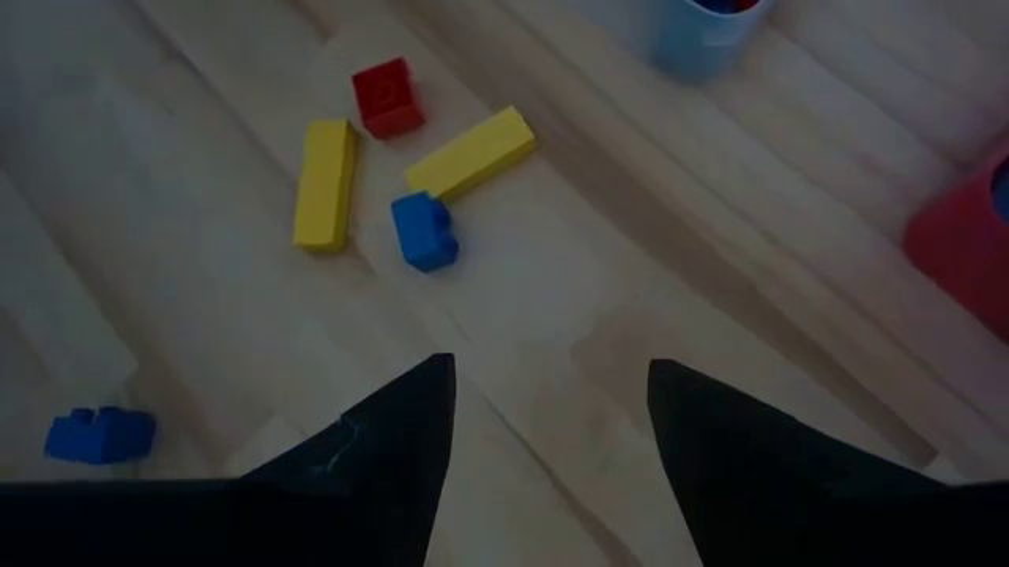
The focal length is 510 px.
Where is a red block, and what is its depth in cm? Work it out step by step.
Pixel: (387, 96)
Edges: (376, 67), (397, 136)
Apparent size = sqrt((397 - 376)^2 + (136 - 67)^2) = 72 px
Physical size ≈ 3.8 cm
Depth = focal length * physical size / apparent size = 510 * 3.8 / 72 = 26.9 cm
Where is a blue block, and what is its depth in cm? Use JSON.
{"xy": [421, 232], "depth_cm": 25.2}
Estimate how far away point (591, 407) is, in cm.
25.8
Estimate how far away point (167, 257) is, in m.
0.305
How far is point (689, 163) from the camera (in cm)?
27.4
